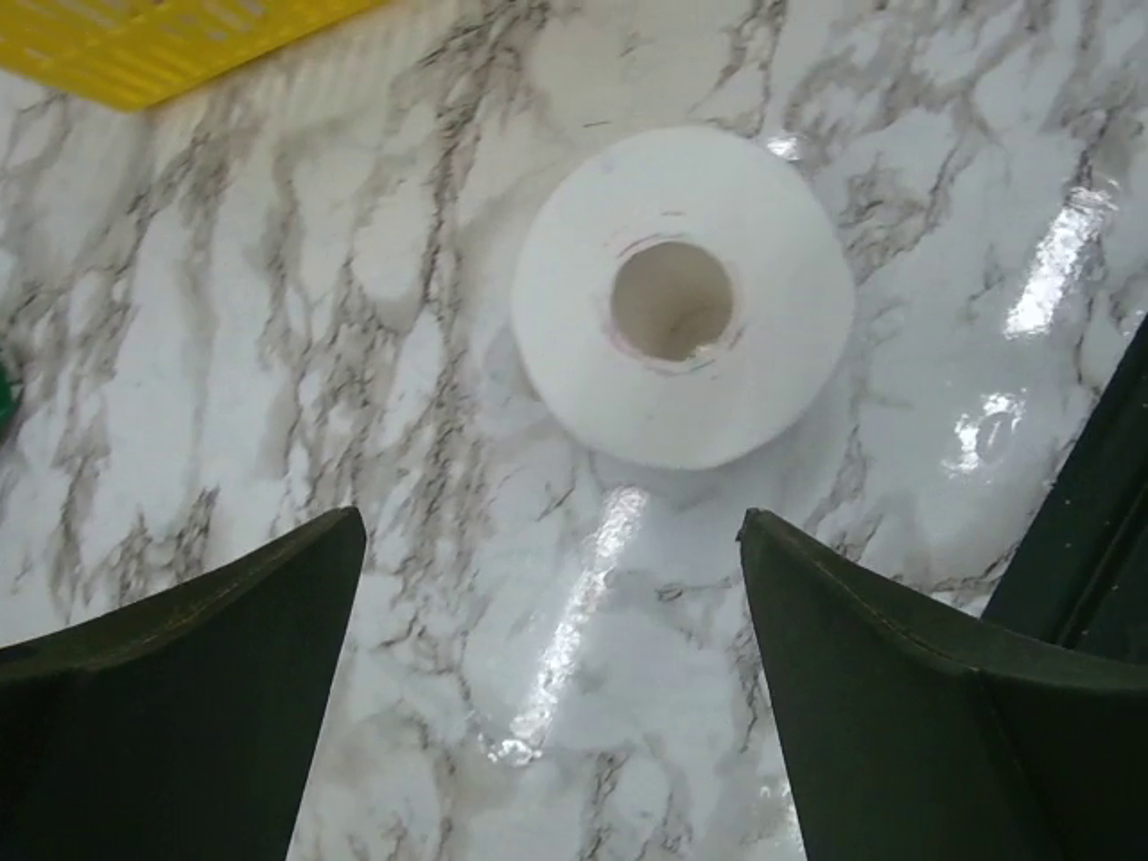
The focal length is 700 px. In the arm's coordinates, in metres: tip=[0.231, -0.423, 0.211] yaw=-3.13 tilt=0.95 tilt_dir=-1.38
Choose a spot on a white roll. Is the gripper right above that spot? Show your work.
White roll: pixel (684, 309)
Where the gripper would land: (664, 498)
Offset right in the image ≈ 0.021 m
Offset up in the image ≈ 0.066 m
Image right, in the arm's axes = (cos(yaw), sin(yaw)) = (cos(-3.13), sin(-3.13)) = (-1.000, -0.012)
Image up, in the arm's axes = (-sin(yaw), cos(yaw)) = (0.012, -1.000)
Move = offset right × image right + offset up × image up = 0.021 × (-1.000, -0.012) + 0.066 × (0.012, -1.000) = (-0.020, -0.066) m
Goal = tip + move = (0.231, -0.423) + (-0.020, -0.066) = (0.211, -0.489) m
Length of the move = √((-0.020)² + (-0.066)²) = 0.069 m
Lined up (within 0.02 m)? 0.069 ≥ 0.02, so no
